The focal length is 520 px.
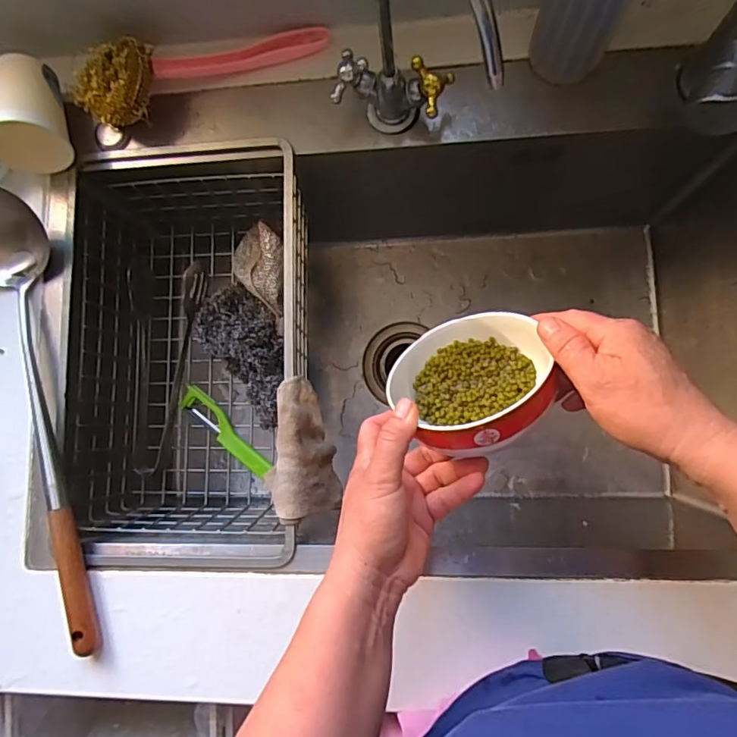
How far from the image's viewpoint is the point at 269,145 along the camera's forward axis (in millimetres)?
480

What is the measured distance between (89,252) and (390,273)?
1.121 feet

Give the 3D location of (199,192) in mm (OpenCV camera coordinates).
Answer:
(-173, -180, 528)

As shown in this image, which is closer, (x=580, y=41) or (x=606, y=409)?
(x=606, y=409)

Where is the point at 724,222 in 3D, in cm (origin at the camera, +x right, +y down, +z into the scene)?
(33.7, -13.8, 48.9)

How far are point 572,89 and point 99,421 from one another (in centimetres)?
54.6

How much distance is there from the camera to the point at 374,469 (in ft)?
1.08

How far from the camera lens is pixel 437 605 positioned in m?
0.41

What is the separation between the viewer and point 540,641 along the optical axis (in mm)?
397

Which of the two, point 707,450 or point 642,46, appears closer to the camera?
point 707,450

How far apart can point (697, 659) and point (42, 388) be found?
0.59 metres

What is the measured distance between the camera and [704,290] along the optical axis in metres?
0.53

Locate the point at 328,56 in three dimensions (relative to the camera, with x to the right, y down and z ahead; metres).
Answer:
(-0.037, -0.293, 0.484)

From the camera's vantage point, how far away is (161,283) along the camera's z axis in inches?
24.02

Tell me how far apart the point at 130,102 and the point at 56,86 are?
9.9 centimetres

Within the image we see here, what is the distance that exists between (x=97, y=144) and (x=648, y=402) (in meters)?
0.53

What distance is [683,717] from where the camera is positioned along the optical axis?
214mm

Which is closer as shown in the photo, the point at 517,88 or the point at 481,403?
the point at 481,403

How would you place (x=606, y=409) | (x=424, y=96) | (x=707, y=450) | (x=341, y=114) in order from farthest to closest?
(x=341, y=114), (x=424, y=96), (x=606, y=409), (x=707, y=450)

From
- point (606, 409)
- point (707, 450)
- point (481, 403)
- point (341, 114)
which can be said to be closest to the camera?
point (707, 450)

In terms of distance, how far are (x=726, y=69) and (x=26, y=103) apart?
56.9cm

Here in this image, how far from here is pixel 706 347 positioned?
0.53 m

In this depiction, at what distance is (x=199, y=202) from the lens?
0.54 meters
